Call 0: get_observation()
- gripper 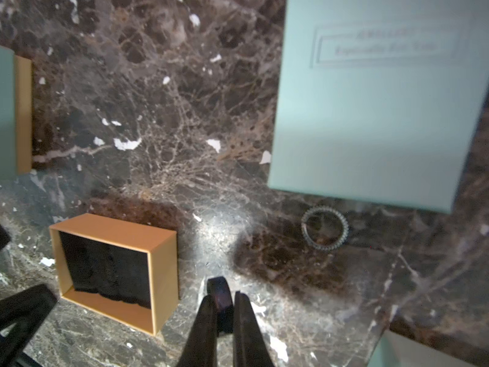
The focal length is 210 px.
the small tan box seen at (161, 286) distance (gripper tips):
38 mm
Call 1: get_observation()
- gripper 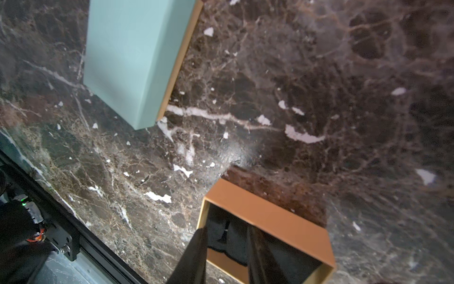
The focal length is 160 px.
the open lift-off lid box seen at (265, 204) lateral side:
right
